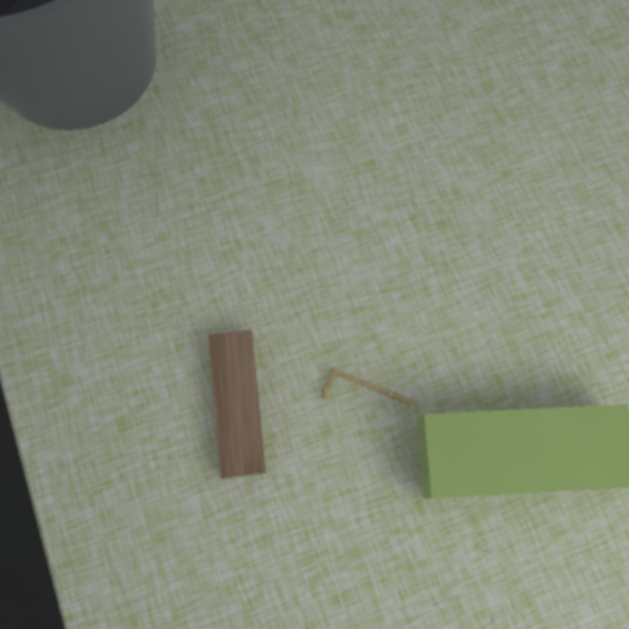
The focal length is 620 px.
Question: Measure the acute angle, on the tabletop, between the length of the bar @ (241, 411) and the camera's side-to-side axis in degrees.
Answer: 83 degrees

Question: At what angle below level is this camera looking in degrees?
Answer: 73 degrees

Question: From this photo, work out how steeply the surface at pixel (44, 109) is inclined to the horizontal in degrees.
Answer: 78 degrees

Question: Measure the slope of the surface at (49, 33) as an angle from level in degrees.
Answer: 80 degrees

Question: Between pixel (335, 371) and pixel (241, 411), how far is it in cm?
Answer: 5 centimetres

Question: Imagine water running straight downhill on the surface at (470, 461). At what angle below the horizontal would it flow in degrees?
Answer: 0 degrees

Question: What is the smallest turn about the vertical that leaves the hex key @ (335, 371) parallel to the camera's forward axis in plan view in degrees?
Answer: 68 degrees

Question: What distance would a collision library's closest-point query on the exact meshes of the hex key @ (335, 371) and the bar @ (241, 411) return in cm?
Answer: 3 centimetres

